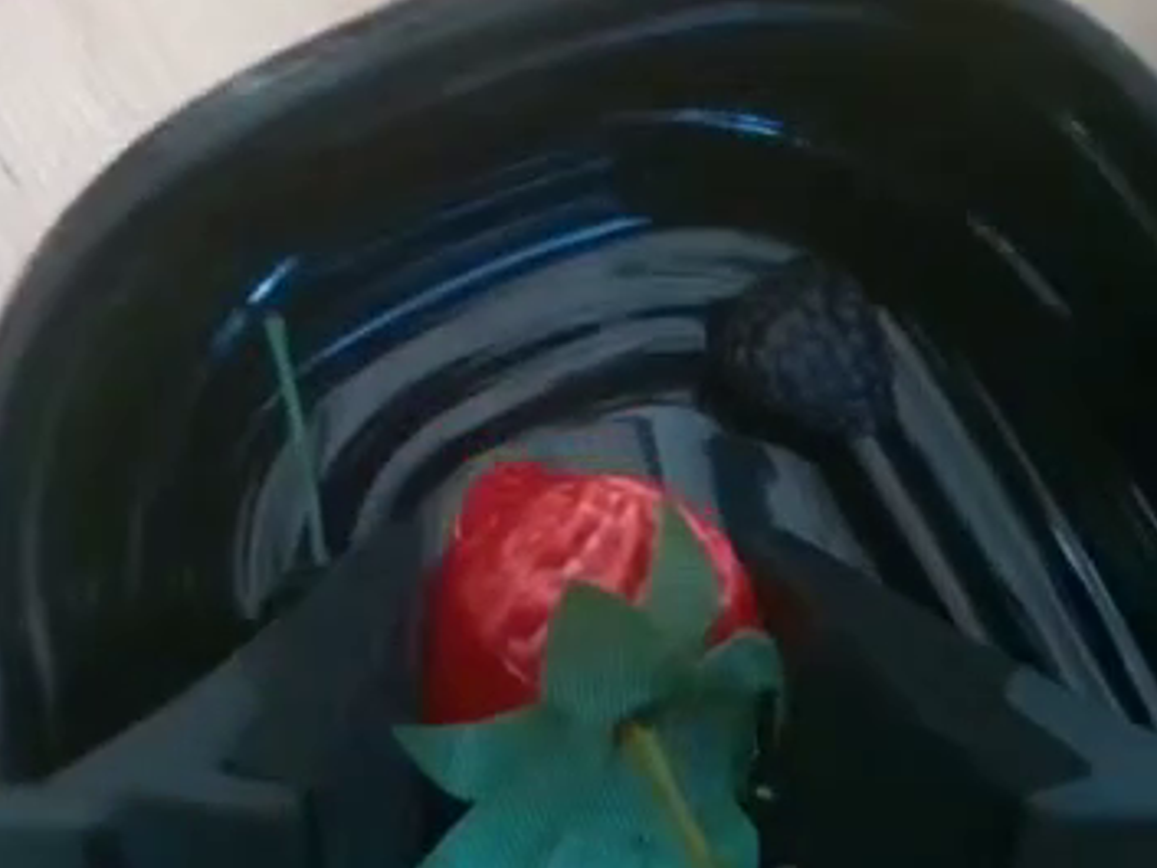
Query: is the dark berry at (x=807, y=352) over 0.48 in wide
Return a boolean.
Result: True
Query: How much distance separates the camera from the black oval tupperware at (x=103, y=325) (inches)? A rough figure will do.
Result: About 5 in.
